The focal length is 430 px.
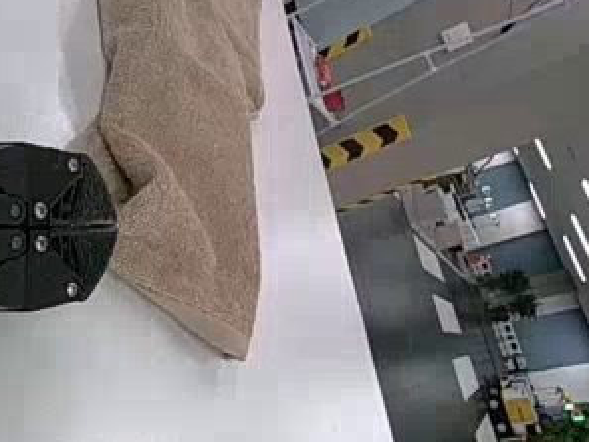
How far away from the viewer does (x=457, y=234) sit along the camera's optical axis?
820.1cm

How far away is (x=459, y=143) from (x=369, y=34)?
31.32 inches

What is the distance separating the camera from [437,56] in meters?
2.246

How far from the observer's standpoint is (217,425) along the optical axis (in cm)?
26.7

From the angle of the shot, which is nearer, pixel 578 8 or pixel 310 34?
pixel 578 8

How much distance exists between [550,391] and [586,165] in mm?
7998

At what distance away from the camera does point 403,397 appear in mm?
3479

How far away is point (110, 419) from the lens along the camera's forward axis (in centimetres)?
20.5

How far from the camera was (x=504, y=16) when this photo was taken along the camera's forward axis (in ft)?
7.015

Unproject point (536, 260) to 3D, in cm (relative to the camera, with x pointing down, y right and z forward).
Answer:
(120.3, 723.5, 1349.2)

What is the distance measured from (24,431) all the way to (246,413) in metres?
0.156

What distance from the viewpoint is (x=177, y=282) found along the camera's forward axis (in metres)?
0.251

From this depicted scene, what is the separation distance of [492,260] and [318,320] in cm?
1483.0

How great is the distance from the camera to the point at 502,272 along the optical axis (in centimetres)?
1377.5

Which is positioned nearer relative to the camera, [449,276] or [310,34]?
[310,34]

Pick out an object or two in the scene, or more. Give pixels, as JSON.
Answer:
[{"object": "towel", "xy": [181, 187]}]

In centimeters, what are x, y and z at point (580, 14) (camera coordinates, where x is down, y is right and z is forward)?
(-89.6, 123.3, 196.8)

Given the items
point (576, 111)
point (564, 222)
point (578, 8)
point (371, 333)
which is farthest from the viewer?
point (564, 222)
